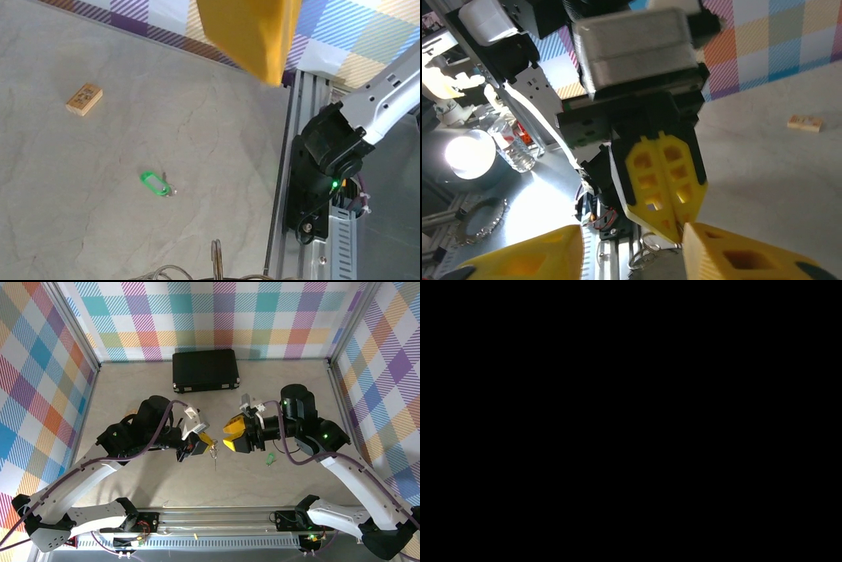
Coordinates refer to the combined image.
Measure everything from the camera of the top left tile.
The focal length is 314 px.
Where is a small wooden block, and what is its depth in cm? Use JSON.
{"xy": [84, 99], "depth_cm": 50.7}
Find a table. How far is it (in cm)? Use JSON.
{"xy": [62, 216], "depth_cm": 40.7}
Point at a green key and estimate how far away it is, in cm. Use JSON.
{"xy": [155, 183], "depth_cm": 46.2}
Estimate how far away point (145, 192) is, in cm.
45.3
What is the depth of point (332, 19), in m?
0.612
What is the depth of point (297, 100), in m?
0.649
